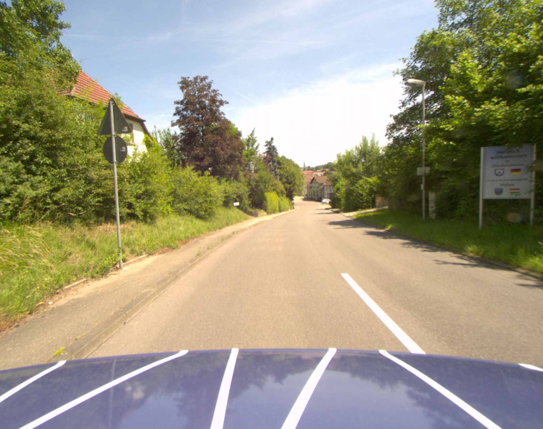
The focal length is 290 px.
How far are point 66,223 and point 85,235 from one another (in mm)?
552

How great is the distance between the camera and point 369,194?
3025 cm

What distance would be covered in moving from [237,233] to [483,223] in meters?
9.09

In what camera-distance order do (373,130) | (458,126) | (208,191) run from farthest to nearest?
(373,130)
(208,191)
(458,126)

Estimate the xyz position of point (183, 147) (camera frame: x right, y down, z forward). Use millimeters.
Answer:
(-7105, -5342, 22019)

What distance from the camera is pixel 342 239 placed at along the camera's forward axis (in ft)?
38.4

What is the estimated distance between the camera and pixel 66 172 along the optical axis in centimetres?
631

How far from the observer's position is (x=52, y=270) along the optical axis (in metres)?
4.78

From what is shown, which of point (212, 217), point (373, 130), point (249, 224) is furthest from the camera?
point (373, 130)

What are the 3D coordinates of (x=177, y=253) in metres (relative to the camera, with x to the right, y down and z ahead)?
(-2.94, 1.19, 8.55)

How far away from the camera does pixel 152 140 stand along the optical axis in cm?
2163

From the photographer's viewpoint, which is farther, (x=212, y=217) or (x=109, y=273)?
(x=212, y=217)

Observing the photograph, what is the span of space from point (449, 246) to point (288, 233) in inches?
261

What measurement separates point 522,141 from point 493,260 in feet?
14.9

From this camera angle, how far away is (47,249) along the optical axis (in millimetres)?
5166

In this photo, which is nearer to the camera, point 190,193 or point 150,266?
point 150,266

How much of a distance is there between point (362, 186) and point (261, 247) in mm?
23223

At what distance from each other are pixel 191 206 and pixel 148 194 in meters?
4.62

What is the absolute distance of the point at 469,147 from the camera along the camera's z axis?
10983 millimetres

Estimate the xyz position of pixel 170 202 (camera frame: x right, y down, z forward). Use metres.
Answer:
(-4.70, -0.57, 12.65)

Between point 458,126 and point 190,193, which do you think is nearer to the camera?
point 458,126

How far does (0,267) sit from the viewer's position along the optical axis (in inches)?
160

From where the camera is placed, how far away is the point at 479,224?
410 inches
